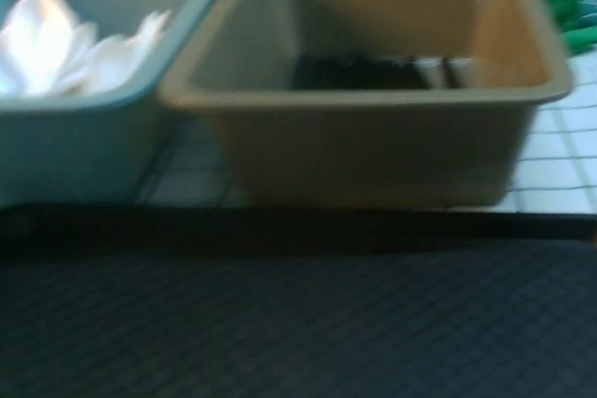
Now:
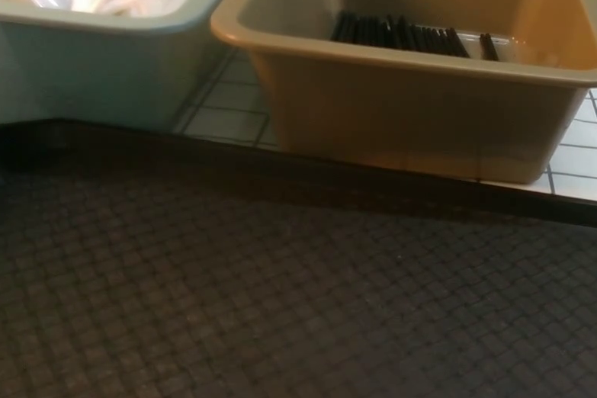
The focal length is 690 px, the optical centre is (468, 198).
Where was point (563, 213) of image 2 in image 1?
[530, 229]
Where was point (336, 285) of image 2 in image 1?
[310, 336]
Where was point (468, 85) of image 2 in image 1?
[418, 118]
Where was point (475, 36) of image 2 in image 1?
[433, 62]
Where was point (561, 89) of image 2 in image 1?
[513, 109]
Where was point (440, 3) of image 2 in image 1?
[392, 34]
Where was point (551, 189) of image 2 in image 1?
[517, 207]
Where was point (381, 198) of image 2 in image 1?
[349, 240]
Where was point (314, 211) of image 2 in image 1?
[283, 263]
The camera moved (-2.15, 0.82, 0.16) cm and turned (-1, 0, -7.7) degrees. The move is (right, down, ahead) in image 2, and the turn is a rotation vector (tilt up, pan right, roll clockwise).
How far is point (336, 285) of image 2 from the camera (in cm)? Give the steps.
Same point in image 1: (310, 336)
Lens distortion: small
With the camera's turn undone = (310, 336) rotated by (1, 0, 7.7) degrees = (294, 301)
Parallax in x = 294 - 336 = -42 px
Pixels from centre = 294 - 468 = -174 px
Depth = (focal length * move right - pixels from centre * move ahead) / parallax = (690 * (-2.15) - (-174) * 0.16) / (-42) = (-1483.5 - (-27.84)) / (-42) = -1455.66 / (-42) = 34.7 cm
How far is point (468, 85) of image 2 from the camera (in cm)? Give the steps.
Same point in image 1: (418, 118)
Lens distortion: small
With the camera's turn undone = (418, 118) rotated by (1, 0, 7.7) degrees = (430, 100)
Parallax in x = 430 - 468 = -38 px
Pixels from centre = 430 - 468 = -38 px
Depth = (focal length * move right - pixels from centre * move ahead) / parallax = (690 * (-2.15) - (-38) * 0.16) / (-38) = (-1483.5 - (-6.08)) / (-38) = -1477.42 / (-38) = 38.9 cm
